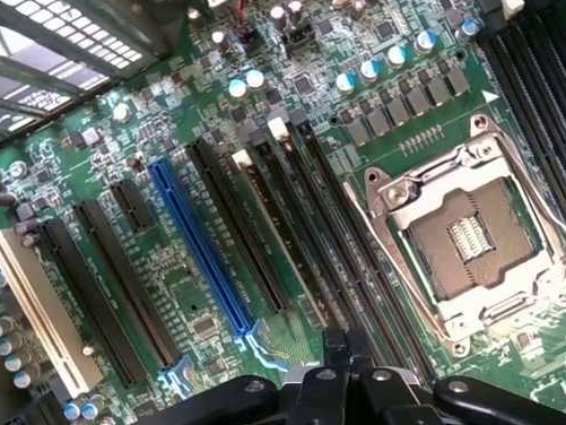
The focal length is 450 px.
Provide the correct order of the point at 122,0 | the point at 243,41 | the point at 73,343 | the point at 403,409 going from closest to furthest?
the point at 403,409 < the point at 122,0 < the point at 243,41 < the point at 73,343

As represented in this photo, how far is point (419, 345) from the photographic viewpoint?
8.26 inches

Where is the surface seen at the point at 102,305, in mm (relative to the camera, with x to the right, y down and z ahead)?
(-88, 46, 221)

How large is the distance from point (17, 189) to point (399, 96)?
19.1cm

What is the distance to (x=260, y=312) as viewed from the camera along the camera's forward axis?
219mm

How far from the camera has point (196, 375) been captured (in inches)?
8.83

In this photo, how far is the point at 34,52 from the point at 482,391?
17.9 cm

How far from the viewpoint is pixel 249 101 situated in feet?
0.70

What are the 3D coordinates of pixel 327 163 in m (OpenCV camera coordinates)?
(0.021, -0.023, 0.206)

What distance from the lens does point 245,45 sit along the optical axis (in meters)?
0.20

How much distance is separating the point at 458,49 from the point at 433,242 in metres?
0.09

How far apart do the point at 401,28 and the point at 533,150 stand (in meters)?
0.08

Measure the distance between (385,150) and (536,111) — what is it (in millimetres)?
73

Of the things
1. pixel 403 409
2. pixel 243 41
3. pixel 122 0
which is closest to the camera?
pixel 403 409

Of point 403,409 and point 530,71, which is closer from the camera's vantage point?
point 403,409

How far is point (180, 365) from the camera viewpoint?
0.21 m

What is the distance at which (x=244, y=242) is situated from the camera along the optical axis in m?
0.21

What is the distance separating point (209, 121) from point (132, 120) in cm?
3.7

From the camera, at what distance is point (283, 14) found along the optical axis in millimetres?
198

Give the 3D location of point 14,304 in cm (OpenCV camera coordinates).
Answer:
(-13.1, 4.5, 22.3)

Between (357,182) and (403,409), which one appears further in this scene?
(357,182)

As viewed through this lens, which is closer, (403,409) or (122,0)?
(403,409)

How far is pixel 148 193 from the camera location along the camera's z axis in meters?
0.22
